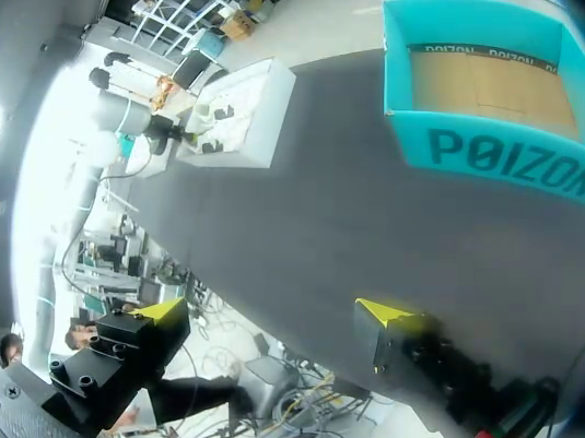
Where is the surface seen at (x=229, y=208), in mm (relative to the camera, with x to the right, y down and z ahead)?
(-176, -30, 625)

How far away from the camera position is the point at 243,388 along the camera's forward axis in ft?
3.278

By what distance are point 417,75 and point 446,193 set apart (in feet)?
0.826

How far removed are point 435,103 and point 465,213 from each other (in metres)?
0.209

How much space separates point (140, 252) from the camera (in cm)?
282.6

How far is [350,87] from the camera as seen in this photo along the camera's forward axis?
455 mm

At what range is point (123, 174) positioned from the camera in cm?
180.7

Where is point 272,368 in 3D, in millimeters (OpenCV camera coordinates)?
(-92, 818, 1068)

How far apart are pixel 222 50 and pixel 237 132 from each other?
11.023 ft

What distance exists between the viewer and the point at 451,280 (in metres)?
0.286

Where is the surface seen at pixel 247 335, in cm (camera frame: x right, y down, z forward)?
(-30.5, 83.3, 147.0)

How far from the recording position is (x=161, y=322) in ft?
0.248

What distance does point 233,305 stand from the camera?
547 mm

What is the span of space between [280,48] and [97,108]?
2.182 m

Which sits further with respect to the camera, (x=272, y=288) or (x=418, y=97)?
(x=272, y=288)

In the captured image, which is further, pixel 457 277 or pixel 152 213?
pixel 152 213

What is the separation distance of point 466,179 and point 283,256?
384mm

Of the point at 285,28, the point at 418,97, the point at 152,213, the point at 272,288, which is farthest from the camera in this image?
the point at 285,28

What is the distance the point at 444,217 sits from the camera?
311 mm

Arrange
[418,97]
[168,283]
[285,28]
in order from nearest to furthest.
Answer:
[418,97] → [168,283] → [285,28]

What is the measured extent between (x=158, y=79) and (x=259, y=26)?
7.941ft

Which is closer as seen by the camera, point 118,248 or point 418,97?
point 418,97

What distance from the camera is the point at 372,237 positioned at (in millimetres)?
380
